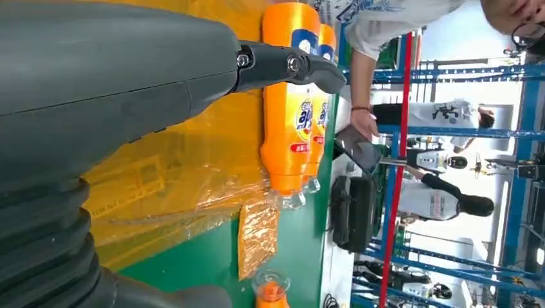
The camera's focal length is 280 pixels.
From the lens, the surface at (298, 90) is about 38.2 cm away.
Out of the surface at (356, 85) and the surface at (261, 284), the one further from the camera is the surface at (356, 85).
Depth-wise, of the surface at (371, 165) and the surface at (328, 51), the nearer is the surface at (328, 51).
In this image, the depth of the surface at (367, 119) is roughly 89.9 cm.
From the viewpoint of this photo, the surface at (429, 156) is 317.3 cm away.
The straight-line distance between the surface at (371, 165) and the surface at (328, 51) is 46.4 cm.
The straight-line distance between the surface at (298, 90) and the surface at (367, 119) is 58.1 cm.
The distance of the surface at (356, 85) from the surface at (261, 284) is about 68.1 cm.
